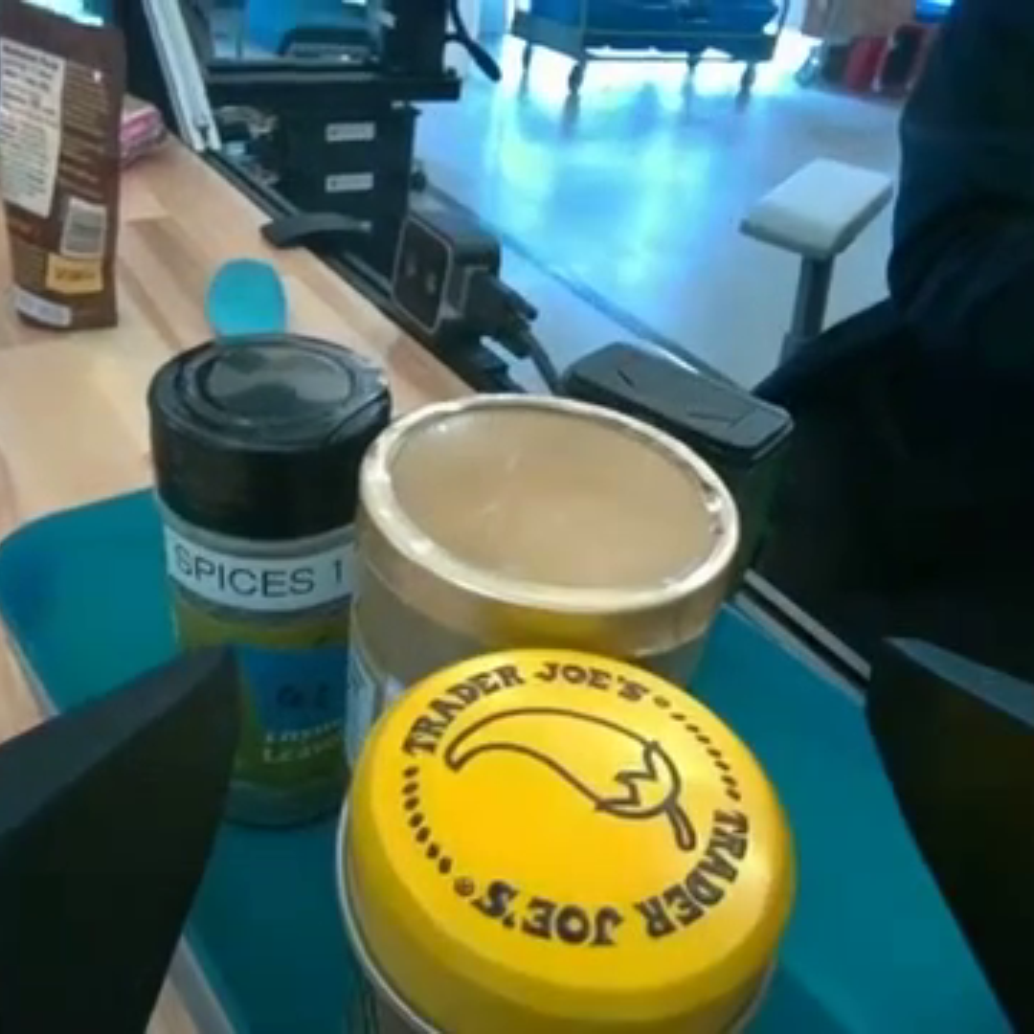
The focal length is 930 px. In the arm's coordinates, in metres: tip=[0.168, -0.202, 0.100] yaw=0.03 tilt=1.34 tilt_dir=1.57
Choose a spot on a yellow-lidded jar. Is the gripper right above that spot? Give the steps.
Yellow-lidded jar: at (550, 822)
Where the gripper would land: (571, 688)
Offset right in the picture ≈ -0.004 m
Offset up in the picture ≈ -0.020 m
Picture right, in the arm's axes = (cos(yaw), sin(yaw)) = (cos(0.03), sin(0.03)) = (1.000, 0.030)
Picture up, in the arm's axes = (-sin(yaw), cos(yaw)) = (-0.030, 1.000)
Move = offset right × picture right + offset up × picture up = -0.004 × (1.000, 0.030) + (-0.020) × (-0.030, 1.000) = (-0.003, -0.020) m
New position = tip + move = (0.168, -0.202) + (-0.003, -0.020) = (0.165, -0.222) m
Length of the move = √((-0.003)² + (-0.020)²) = 0.02022 m
Lined up (within 0.02 m)? 0.02022 ≥ 0.02, so no
